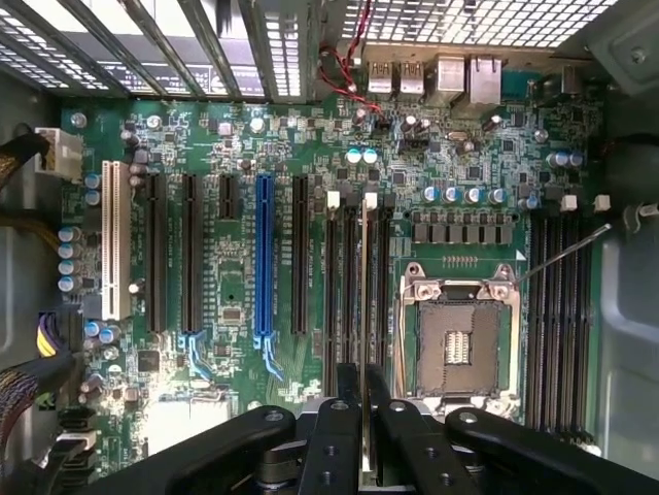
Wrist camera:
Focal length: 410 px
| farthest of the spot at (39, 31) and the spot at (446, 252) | spot at (446, 252) |
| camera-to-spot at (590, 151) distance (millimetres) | 247 |
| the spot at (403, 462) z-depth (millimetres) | 84 |
